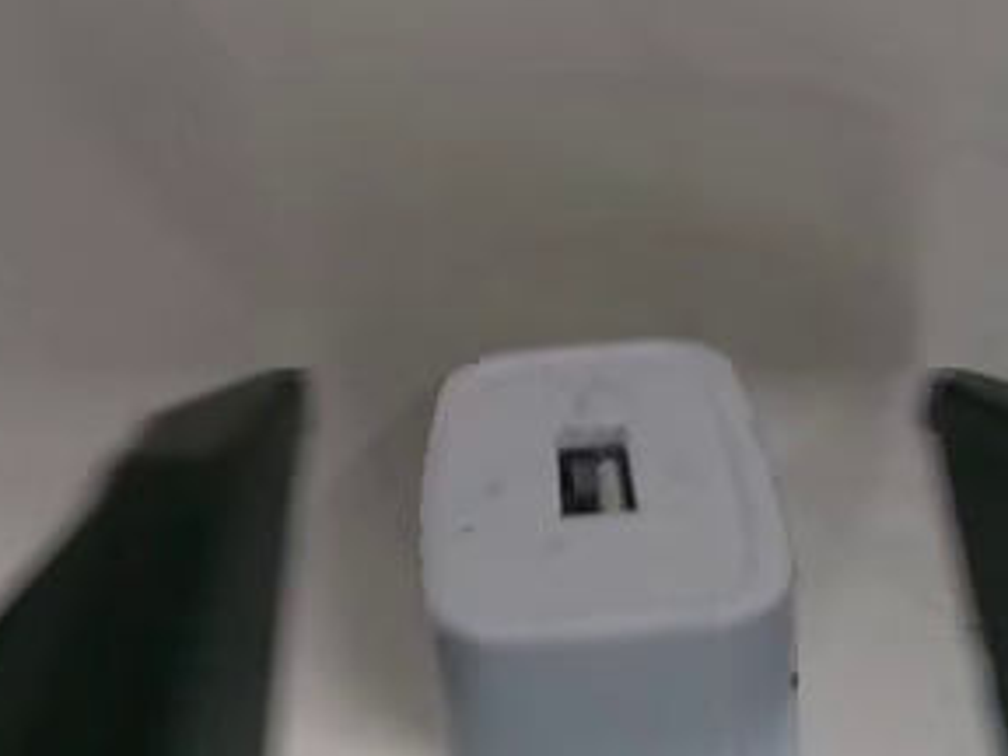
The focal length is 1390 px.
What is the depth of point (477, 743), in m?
0.087
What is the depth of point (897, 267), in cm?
10.9
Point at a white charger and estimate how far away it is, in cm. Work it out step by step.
Pixel: (607, 656)
Endpoints: (450, 752), (796, 737)
Apparent size = √((796 − 450)² + (752 − 737)²) = 346 px
Physical size ≈ 2.2 cm
Depth = focal length × physical size / apparent size = 1390 × 2.2 / 346 = 8.8 cm
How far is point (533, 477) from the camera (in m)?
0.093
